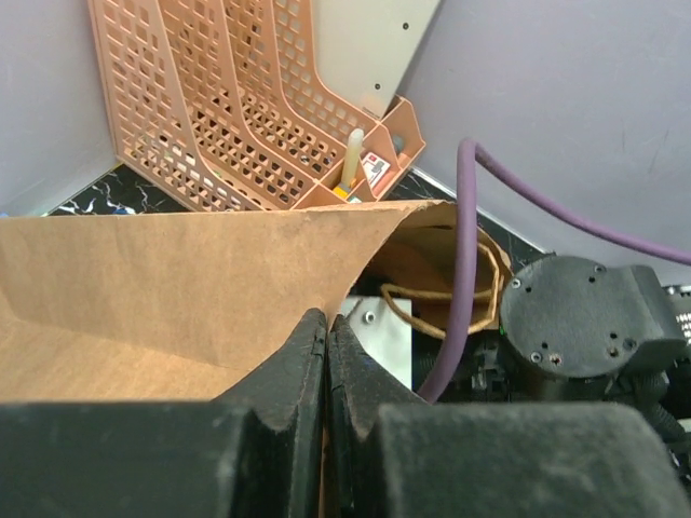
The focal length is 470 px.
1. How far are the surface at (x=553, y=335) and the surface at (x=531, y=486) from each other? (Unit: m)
approx. 0.19 metres
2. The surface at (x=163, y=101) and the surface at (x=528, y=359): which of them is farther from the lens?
the surface at (x=163, y=101)
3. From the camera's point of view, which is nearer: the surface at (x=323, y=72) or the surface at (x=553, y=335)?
the surface at (x=553, y=335)
